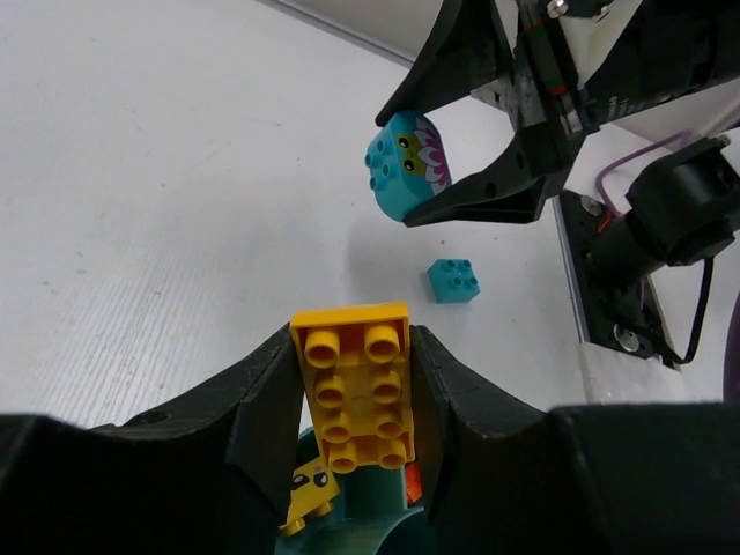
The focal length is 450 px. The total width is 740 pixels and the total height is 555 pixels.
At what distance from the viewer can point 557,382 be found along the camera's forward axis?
0.379 metres

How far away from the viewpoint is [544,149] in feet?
0.574

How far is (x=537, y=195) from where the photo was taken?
231 millimetres

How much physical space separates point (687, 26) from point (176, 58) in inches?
14.73

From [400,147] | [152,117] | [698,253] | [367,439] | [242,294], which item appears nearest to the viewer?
[367,439]

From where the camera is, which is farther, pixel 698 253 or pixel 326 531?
pixel 698 253

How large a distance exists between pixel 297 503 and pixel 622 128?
72.7 cm

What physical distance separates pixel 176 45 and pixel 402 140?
261 millimetres

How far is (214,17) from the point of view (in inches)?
17.20

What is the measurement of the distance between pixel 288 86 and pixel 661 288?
18.18 inches

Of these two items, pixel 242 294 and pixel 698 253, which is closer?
pixel 242 294

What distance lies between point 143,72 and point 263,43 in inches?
5.18

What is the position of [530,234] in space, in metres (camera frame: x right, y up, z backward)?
(0.162, 0.052, -0.467)

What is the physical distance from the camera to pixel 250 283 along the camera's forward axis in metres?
0.310

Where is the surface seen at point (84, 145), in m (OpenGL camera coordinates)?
(-0.200, 0.097, -0.311)

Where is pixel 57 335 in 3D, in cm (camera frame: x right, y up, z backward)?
(-17.4, -2.9, -24.6)

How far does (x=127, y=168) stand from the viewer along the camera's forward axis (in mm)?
316

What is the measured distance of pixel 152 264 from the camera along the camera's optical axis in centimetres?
28.8

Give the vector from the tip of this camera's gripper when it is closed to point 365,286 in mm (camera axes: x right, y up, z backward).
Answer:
(0, 14, -199)

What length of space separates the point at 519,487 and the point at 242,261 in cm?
29.3

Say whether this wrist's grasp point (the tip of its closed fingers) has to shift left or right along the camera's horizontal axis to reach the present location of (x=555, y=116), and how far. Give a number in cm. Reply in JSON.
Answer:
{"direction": "right", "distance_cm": 7.6}

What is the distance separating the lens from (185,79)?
381 millimetres

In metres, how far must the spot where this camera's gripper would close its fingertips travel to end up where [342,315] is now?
0.021

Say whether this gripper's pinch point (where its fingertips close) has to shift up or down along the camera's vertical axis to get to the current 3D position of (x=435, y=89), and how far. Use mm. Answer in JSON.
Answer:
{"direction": "up", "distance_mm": 130}

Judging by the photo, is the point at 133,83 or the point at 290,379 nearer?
the point at 290,379

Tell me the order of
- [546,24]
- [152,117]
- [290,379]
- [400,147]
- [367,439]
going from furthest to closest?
[152,117], [400,147], [546,24], [367,439], [290,379]

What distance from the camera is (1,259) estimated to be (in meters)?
0.254
